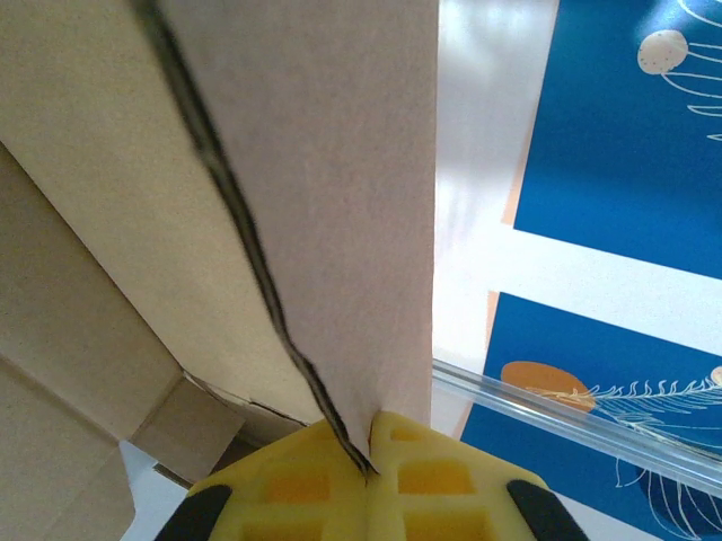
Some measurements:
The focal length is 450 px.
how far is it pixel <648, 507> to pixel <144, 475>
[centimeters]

78 centimeters

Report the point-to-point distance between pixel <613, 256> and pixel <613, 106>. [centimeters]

19 centimeters

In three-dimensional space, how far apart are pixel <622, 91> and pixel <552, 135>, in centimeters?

7 centimeters

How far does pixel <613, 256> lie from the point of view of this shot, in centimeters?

52 centimeters

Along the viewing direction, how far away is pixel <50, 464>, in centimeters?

20 centimeters

